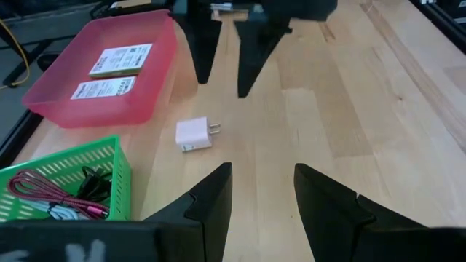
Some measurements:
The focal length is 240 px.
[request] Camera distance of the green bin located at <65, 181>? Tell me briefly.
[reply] Roughly 0.307 m.
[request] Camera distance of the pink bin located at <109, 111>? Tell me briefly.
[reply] Roughly 0.350 m.
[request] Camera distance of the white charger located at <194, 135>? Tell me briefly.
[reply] Roughly 0.309 m.
